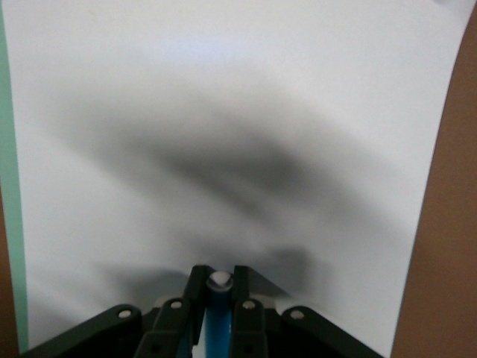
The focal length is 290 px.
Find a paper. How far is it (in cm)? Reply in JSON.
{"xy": [223, 112], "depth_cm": 14.0}
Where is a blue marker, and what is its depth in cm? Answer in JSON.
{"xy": [219, 317], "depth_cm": 14.2}
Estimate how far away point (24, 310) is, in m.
0.17
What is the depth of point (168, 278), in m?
0.16
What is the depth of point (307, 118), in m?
0.14
